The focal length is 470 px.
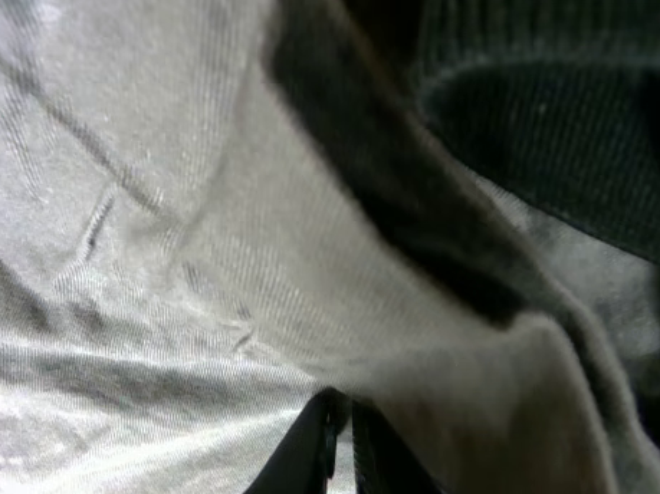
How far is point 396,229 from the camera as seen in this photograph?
80 mm

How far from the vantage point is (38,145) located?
82 millimetres

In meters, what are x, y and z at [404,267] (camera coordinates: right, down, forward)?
(0.013, 0.004, 0.081)

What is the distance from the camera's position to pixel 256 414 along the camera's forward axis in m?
0.102

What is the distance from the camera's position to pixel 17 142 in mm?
81

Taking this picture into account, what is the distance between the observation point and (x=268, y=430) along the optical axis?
0.342 ft

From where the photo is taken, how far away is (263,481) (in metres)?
0.060

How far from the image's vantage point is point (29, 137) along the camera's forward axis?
0.081 m

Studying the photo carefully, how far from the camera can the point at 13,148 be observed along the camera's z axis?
82 millimetres

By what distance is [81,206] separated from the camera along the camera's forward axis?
0.283 ft
